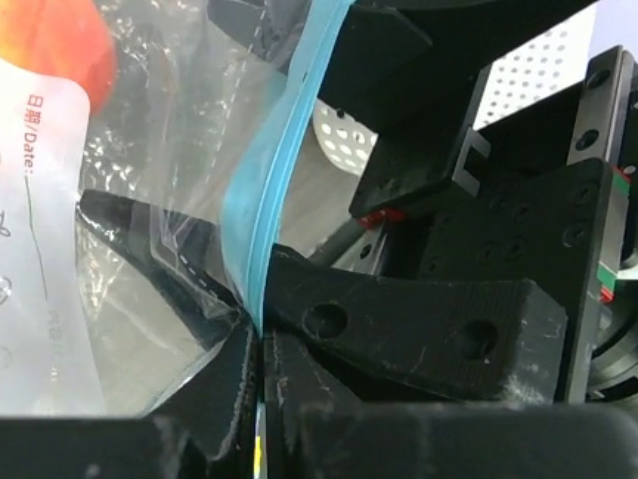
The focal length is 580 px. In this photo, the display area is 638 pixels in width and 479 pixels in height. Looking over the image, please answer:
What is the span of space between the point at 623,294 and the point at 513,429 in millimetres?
142

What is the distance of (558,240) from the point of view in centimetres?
12.1

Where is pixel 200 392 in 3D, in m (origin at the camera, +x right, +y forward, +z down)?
(-0.019, 0.090, 0.024)

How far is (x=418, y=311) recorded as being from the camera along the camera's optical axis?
113 mm

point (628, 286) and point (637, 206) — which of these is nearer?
point (637, 206)

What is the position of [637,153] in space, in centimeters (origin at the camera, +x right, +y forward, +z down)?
(7.1, 13.4, -1.9)

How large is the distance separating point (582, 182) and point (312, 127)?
0.243m

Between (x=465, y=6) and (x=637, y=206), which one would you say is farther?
(x=465, y=6)

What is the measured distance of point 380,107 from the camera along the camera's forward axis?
0.207m

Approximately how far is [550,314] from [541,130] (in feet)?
0.263

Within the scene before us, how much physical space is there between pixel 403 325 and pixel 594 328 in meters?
0.034

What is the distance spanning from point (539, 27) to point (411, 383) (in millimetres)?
109

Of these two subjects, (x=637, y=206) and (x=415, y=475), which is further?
(x=637, y=206)

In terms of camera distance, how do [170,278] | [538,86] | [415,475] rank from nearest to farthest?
[415,475], [170,278], [538,86]

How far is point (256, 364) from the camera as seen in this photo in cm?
10.9

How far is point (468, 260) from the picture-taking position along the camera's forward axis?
0.461 feet

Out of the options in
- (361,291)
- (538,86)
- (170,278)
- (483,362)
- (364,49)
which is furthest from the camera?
(538,86)

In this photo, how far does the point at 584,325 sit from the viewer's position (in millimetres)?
107

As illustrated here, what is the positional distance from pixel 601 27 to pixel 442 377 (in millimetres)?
581

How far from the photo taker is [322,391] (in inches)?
3.61

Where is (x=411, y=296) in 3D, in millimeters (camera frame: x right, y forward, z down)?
(18, 115, 11)

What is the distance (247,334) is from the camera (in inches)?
4.88

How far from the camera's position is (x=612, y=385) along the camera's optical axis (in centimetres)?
17.2
